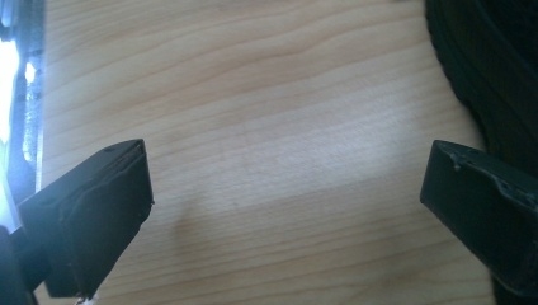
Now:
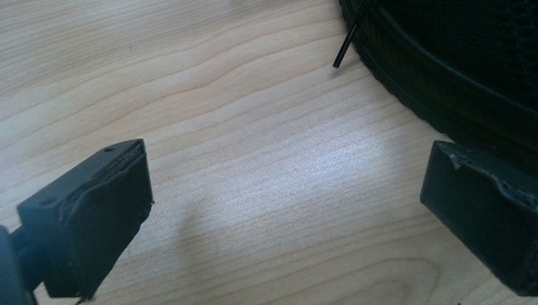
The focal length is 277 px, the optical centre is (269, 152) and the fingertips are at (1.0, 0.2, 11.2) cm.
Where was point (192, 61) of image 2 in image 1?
[284, 27]
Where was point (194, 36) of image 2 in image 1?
[284, 2]
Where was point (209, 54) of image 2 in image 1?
[302, 21]
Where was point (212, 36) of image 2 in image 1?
[303, 3]
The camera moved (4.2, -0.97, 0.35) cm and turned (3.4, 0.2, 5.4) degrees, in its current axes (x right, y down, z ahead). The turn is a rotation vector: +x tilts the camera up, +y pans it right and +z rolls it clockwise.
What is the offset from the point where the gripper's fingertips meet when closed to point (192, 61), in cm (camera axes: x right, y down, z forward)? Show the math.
Match in image 1: (284, 27)
Lens distortion: small
Corrected for the turn = (284, 27) rotated by (-3.4, -0.2, -5.4) degrees = (272, 46)
Shift in x = 272 - 192 = 80 px
Pixels from centre = 272 - 269 = 3 px
Depth = (focal length * move right - pixels from centre * move ahead) / shift = (277 * 4.2 - 3 * 0.35) / 80 = (1163.4 - 1.05) / 80 = 1162.35 / 80 = 14.5 cm
Right of the camera = (x - centre x) * depth / focal length = (192 - 269) * 14.5 / 277 = -4.0 cm
Down from the camera = (y - centre y) * depth / focal length = (61 - 152) * 14.5 / 277 = -4.8 cm
Offset = (right, down, depth) - fingertips = (-4.0, -4.8, 14.5) - (1.0, 0.2, 11.2) = (-5.0, -5.0, 3.3) cm
If I closed now, would that point be between the fingertips? no
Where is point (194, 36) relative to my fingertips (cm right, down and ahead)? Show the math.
Match in image 1: (284, 2)
Lens distortion: small
Corrected for the turn = (284, 2) rotated by (-3.4, -0.2, -5.4) degrees = (270, 22)
Shift in x = 270 - 194 = 76 px
Pixels from centre = 270 - 269 = 1 px
Depth = (focal length * move right - pixels from centre * move ahead) / shift = (277 * 4.2 - 1 * 0.35) / 76 = (1163.4 - 0.35) / 76 = 1163.05 / 76 = 15.3 cm
Right of the camera = (x - centre x) * depth / focal length = (194 - 269) * 15.3 / 277 = -4.1 cm
Down from the camera = (y - centre y) * depth / focal length = (36 - 152) * 15.3 / 277 = -6.4 cm
Offset = (right, down, depth) - fingertips = (-4.1, -6.4, 15.3) - (1.0, 0.2, 11.2) = (-5.1, -6.6, 4.1) cm
If I closed now, would that point be between the fingertips? no
